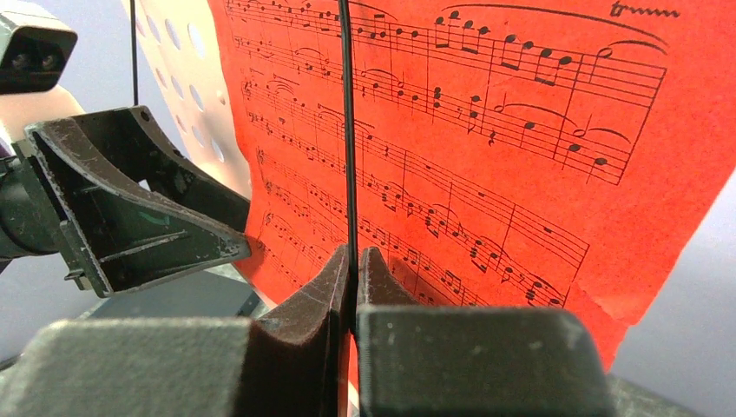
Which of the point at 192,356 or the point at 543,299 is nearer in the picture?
the point at 192,356

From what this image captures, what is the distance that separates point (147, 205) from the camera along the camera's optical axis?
0.673 feet

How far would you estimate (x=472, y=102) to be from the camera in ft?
0.346

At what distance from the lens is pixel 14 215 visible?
217 millimetres

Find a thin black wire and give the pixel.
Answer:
(348,130)

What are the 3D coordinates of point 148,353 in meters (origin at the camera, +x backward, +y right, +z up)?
(-0.031, -0.019, -0.012)

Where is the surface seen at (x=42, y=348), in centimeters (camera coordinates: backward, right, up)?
(-3.2, -2.8, -1.2)

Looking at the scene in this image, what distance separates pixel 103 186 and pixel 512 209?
201 millimetres

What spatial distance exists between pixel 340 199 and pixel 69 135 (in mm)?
150

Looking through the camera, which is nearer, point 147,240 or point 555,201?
point 555,201

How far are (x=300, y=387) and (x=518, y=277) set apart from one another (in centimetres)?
8.4

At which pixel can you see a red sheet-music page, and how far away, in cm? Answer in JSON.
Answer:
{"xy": [485, 173], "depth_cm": 11.1}

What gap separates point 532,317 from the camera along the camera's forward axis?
0.108 ft

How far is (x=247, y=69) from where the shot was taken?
0.607 ft

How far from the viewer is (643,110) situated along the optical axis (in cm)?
7.9

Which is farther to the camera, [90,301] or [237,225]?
[90,301]

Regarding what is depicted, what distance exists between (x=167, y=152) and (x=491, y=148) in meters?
0.232

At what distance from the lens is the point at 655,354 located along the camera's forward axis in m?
0.564

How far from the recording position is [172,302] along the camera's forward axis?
2.485 ft
